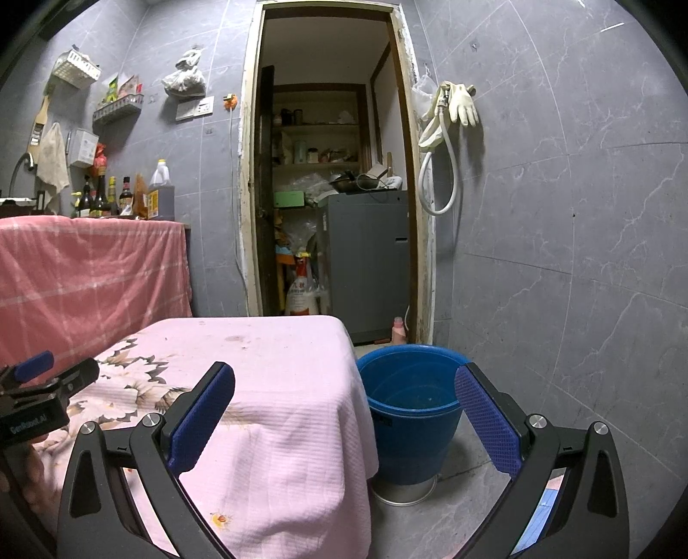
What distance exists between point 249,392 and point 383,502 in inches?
22.33

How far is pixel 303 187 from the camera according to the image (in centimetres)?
206.4

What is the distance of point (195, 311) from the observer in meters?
0.950

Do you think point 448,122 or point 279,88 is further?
point 279,88

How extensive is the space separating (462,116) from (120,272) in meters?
1.077

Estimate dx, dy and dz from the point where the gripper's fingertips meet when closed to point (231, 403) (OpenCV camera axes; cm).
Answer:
(-11.7, 8.7, 11.4)

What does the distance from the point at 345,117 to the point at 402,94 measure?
1250mm

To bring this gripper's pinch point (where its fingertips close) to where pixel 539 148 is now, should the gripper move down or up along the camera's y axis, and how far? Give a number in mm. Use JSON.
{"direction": "up", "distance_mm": 408}

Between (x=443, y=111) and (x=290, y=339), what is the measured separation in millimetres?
941

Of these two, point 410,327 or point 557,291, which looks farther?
point 410,327

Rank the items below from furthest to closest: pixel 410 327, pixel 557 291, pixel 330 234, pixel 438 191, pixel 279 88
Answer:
pixel 279 88, pixel 330 234, pixel 410 327, pixel 438 191, pixel 557 291

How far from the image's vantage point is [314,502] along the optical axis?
18.0 centimetres

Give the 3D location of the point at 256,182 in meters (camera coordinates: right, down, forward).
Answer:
(-0.353, -0.433, 1.004)

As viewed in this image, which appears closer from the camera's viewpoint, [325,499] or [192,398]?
[192,398]

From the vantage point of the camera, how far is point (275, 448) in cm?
22.0

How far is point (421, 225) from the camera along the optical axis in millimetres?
1047

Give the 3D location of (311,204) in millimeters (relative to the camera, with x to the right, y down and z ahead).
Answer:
(-236, -667, 2062)

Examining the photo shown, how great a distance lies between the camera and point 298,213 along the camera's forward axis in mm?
2102

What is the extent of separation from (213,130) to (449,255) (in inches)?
43.47

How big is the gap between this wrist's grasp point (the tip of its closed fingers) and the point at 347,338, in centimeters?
32.0

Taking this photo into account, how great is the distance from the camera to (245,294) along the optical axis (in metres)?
0.979

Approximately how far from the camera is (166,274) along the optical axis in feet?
2.236

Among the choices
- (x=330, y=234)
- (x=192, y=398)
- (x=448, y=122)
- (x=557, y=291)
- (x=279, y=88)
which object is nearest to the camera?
(x=192, y=398)

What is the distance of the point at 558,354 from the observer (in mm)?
499

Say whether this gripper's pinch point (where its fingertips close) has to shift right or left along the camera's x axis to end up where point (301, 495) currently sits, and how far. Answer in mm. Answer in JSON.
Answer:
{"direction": "left", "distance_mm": 37}

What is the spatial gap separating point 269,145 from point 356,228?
0.960 metres

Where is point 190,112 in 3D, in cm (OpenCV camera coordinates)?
(-62.0, -71.4, 78.0)
